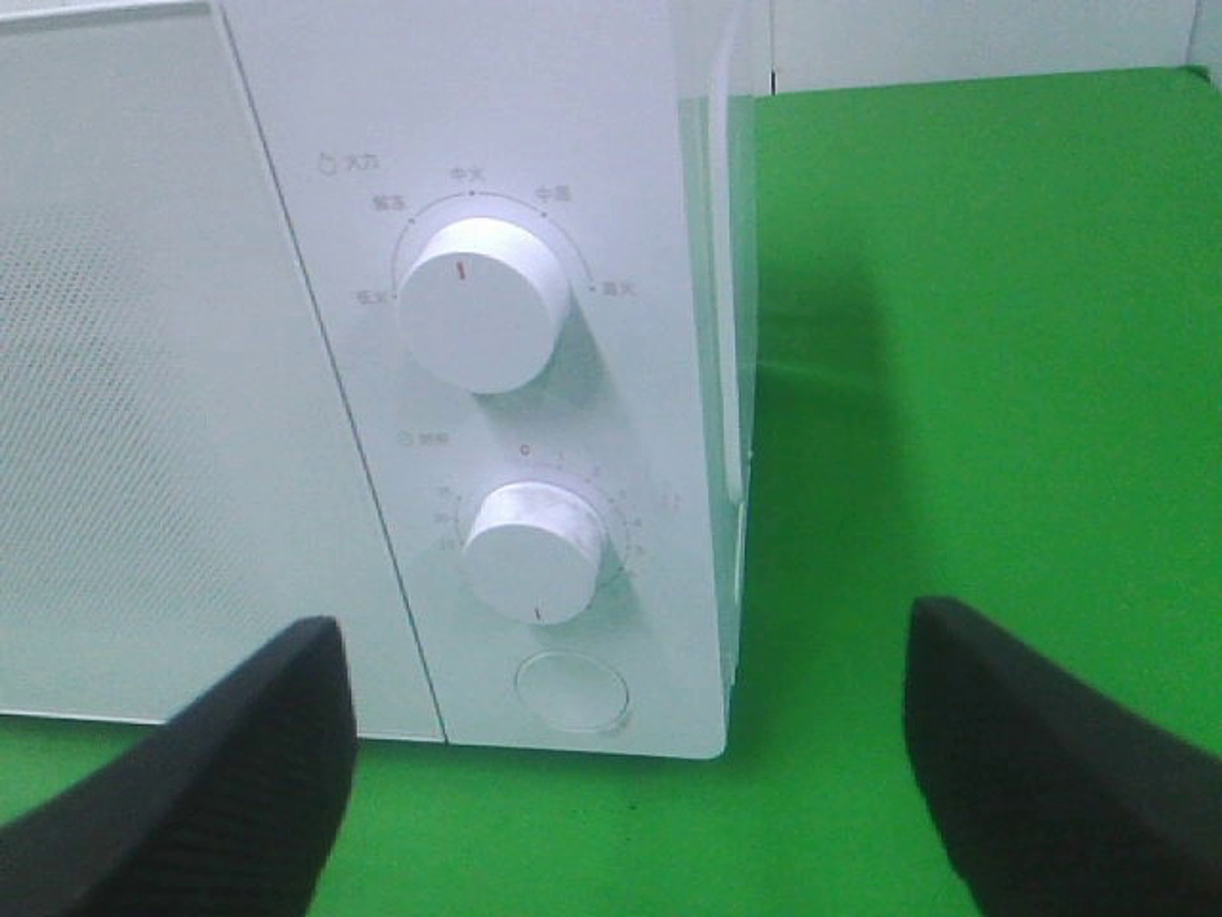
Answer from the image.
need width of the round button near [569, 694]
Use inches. 1.4in
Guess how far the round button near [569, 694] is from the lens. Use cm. 28.9cm
